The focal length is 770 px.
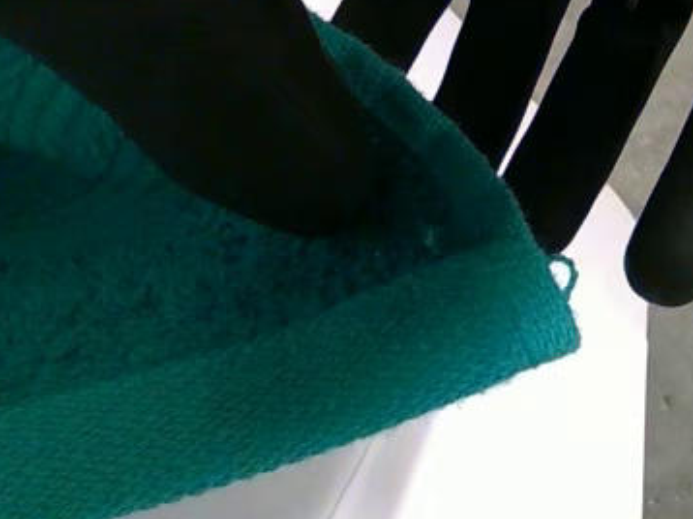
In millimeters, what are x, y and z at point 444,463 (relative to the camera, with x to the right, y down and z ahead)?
(32, 67, 248)

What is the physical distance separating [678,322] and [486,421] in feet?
1.313

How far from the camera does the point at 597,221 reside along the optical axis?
0.507 m

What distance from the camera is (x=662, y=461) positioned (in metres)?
0.676

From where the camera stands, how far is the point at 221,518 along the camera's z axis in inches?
7.27

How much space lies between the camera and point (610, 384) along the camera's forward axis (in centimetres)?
36.6

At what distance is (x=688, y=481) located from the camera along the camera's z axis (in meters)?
0.674

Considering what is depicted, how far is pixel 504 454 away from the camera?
0.272m

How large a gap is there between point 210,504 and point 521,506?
12.3cm

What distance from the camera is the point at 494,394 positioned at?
0.292m

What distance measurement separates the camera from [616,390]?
36.5 cm

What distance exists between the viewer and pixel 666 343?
622 mm

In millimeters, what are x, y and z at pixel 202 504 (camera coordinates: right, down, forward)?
(-34, 58, 184)

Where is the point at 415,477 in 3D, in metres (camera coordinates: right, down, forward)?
(0.022, 0.068, 0.235)
